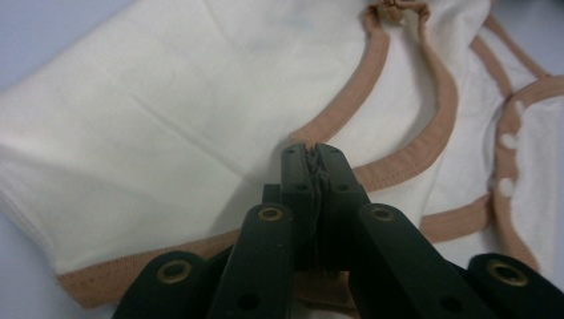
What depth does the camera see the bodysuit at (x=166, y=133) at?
Depth: 4.7 in.
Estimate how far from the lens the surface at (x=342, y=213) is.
I'd say 3.0 in.
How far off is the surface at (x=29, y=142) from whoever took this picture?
Approximately 4.2 in.
